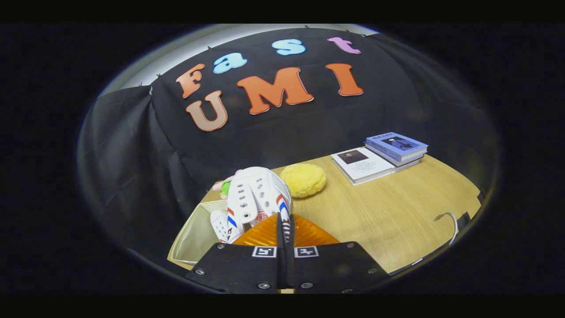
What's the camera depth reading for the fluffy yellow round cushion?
43.3 cm
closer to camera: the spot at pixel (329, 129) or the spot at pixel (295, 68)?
the spot at pixel (295, 68)
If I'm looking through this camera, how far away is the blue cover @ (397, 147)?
42.9 cm
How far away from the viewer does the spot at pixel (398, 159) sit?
39.4 cm
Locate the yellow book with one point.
I can't see the yellow book here.
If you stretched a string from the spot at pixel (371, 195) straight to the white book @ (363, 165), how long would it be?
16.3 cm
